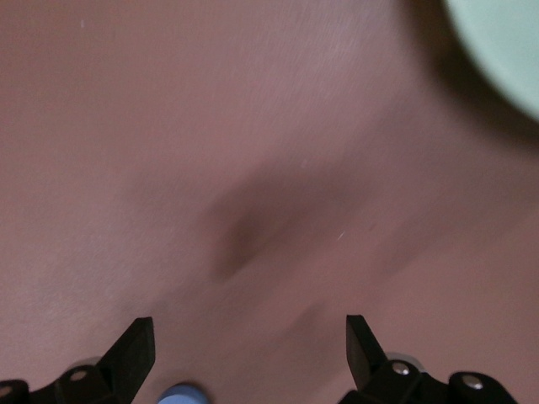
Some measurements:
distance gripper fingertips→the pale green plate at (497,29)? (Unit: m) Roughly 0.188 meters.
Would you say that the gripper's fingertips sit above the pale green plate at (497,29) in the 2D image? No.
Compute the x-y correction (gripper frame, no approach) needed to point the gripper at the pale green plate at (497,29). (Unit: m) Right: 0.121 meters, up: 0.144 meters.
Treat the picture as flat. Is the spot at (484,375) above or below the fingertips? Below.
